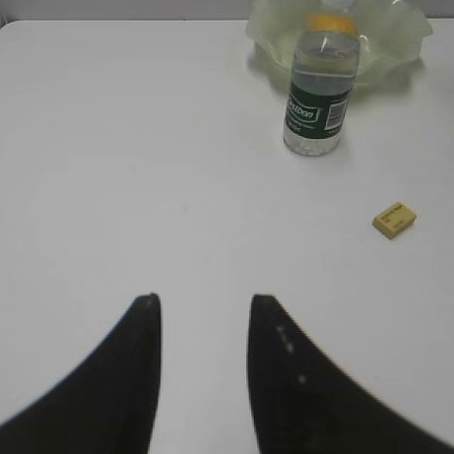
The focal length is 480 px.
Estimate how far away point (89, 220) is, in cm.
44.8
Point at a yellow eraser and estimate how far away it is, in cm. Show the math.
Position in the image: (397, 218)
Opposite edges: (379, 231), (409, 209)
Size in the image = sqrt((409 - 379)^2 + (231 - 209)^2) = 37 px
Physical size ≈ 3.4 cm
Distance = focal length * physical size / size in the image = 480 * 3.4 / 37 = 44.1 cm
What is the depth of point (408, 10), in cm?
59.6
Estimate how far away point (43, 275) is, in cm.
40.9
